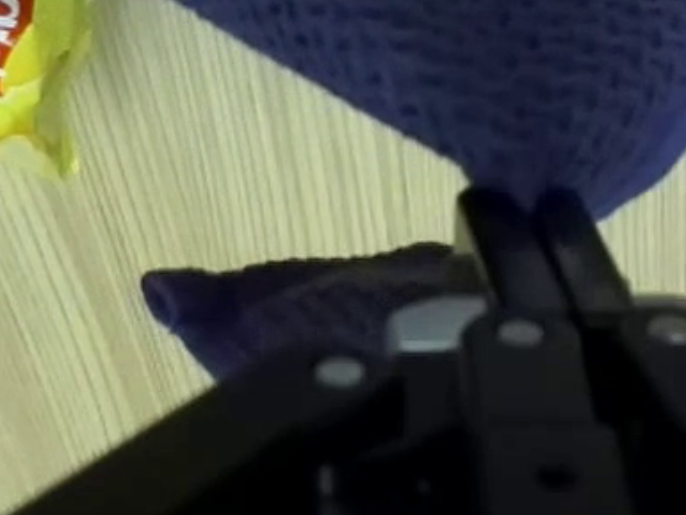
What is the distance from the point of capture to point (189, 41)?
0.470 meters

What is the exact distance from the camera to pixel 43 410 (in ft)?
1.925

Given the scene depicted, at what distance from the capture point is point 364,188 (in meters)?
0.526

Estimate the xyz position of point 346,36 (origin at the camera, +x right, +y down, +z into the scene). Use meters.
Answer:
(0.000, -0.028, 0.165)

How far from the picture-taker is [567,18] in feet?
0.525

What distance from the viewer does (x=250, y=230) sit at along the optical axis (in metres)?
0.533

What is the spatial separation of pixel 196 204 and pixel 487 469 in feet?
1.395

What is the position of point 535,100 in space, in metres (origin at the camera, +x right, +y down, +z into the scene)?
(0.023, -0.019, 0.159)

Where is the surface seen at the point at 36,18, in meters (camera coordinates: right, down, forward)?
(-0.093, -0.073, 0.389)

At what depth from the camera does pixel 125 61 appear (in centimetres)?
46.9

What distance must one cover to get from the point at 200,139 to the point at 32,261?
89 millimetres

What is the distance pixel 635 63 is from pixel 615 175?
1.4 centimetres

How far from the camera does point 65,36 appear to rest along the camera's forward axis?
15.94 inches

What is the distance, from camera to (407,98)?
16.3 centimetres

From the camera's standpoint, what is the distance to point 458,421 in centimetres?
11.8

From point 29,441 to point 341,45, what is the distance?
46.9 cm
